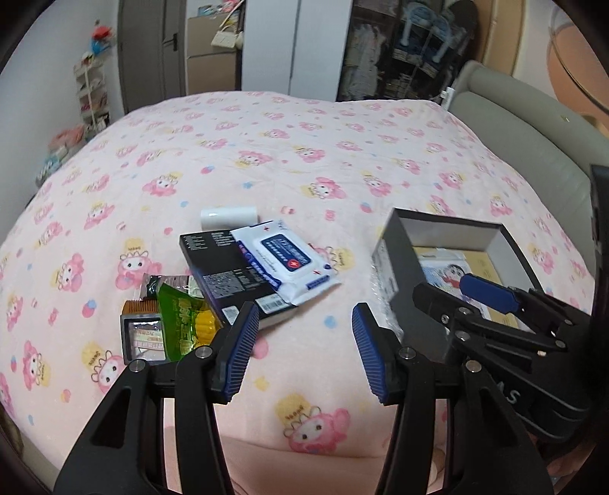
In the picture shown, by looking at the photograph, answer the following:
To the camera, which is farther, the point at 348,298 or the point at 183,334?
the point at 348,298

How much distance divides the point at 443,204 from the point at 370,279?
0.363 meters

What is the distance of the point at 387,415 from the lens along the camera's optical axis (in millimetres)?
228

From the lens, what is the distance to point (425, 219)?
0.348 meters

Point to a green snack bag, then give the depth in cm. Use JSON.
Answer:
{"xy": [179, 324], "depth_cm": 25.6}

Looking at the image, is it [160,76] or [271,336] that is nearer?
[271,336]

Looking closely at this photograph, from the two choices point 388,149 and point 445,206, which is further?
point 388,149

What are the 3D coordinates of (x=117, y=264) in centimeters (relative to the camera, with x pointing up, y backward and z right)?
(-2.6, -29.8, -30.9)

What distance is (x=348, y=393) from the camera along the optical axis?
0.245 metres

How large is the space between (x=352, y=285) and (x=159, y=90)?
107.15 inches

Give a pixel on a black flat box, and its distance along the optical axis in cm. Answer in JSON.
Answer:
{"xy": [228, 274], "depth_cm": 29.8}

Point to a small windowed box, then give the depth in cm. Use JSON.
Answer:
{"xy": [143, 339], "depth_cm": 24.5}

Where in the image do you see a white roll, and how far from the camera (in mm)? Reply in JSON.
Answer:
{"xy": [228, 217], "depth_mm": 376}

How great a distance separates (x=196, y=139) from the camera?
0.597 meters

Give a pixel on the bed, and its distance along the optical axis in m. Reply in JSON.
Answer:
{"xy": [305, 160], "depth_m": 0.572}

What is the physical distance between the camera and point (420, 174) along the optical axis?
62.2 centimetres

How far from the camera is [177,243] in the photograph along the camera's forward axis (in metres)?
0.355

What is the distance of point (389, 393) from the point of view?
0.060m

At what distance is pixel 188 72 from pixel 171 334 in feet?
6.951

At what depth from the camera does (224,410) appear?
0.215m

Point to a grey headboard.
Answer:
[533,145]

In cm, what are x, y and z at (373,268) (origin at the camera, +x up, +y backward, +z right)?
(-3.3, -37.5, 11.6)

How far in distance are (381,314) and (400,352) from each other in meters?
0.265
